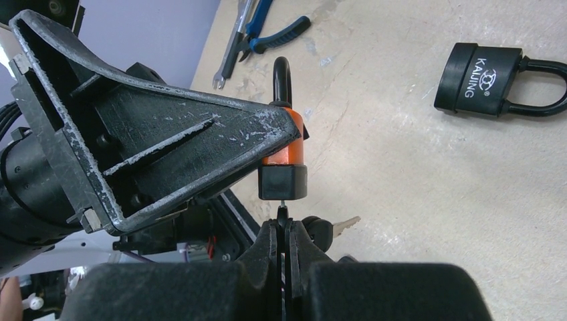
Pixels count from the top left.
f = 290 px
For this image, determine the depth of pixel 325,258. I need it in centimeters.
Somewhere near 8.9 centimeters.
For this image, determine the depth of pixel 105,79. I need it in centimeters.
Somewhere near 12.3 centimeters.
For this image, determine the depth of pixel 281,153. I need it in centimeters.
Somewhere near 12.8 centimeters.
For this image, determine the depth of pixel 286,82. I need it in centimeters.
Somewhere near 13.8 centimeters.
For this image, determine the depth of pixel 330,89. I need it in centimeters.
Somewhere near 36.0 centimeters.
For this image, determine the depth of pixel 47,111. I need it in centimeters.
Somewhere near 12.6 centimeters.
